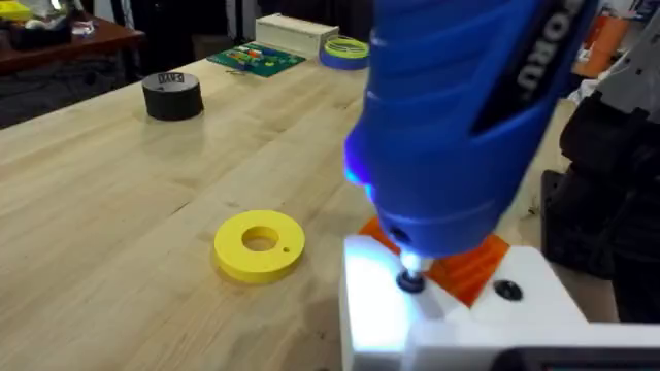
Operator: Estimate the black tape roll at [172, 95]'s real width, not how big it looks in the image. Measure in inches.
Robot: Roughly 3.2in.
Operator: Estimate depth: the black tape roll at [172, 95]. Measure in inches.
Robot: I'd say 21.9in.
